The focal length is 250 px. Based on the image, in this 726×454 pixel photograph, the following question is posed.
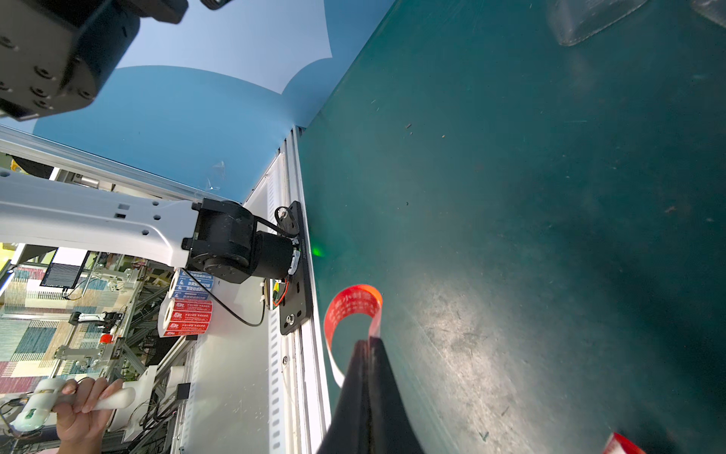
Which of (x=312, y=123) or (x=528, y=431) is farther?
(x=312, y=123)

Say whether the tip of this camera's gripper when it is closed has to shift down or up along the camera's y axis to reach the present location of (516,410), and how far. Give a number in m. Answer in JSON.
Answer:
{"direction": "down", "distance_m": 0.067}

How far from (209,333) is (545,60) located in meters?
0.778

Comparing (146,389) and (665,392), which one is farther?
(146,389)

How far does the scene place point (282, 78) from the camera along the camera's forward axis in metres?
0.524

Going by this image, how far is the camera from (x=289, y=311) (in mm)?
374

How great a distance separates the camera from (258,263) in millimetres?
359

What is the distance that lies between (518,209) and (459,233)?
49 millimetres

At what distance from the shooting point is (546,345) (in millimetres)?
160

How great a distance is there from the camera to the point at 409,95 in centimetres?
32.7

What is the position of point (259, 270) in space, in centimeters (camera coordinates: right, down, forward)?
(-14.8, 7.7, 36.4)

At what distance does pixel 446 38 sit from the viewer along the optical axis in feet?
1.007

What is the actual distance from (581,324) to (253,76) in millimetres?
595

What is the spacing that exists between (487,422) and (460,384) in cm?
2.5

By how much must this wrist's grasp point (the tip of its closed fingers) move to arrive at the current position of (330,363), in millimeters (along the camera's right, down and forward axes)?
(-39, 112, 197)

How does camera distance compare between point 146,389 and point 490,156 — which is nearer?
point 490,156

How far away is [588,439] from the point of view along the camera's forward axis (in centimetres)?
13.7

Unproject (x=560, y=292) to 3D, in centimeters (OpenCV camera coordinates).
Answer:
(12.6, 4.8, 16.2)

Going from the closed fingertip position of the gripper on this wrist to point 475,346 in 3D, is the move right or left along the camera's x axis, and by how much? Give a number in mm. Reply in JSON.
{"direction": "right", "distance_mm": 83}

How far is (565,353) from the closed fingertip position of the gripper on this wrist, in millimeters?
136

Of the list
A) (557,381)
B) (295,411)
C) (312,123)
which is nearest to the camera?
(557,381)

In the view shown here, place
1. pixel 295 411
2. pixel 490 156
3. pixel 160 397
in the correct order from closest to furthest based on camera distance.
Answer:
pixel 490 156, pixel 295 411, pixel 160 397

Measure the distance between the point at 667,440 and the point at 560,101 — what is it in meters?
0.194

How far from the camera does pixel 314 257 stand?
385 millimetres

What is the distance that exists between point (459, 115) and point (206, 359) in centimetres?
69.9

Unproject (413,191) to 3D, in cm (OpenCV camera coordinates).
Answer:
(5.5, -2.1, 27.6)

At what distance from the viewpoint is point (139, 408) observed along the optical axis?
0.756m
